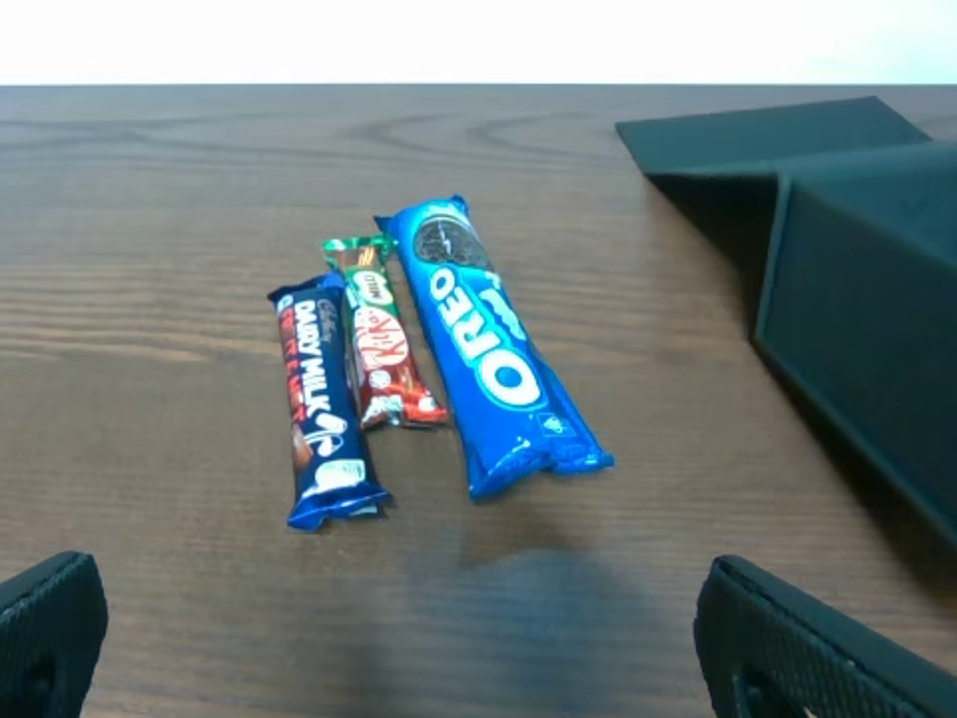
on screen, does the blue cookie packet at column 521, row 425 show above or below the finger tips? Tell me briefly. In the image, the blue cookie packet at column 521, row 425 is above the finger tips.
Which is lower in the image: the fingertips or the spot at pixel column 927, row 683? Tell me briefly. The spot at pixel column 927, row 683 is lower in the image.
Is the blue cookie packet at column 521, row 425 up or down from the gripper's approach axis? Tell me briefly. It's down.
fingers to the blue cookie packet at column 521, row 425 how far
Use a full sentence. Measured at the fingertips, my distance to the blue cookie packet at column 521, row 425 is 6.5 inches.
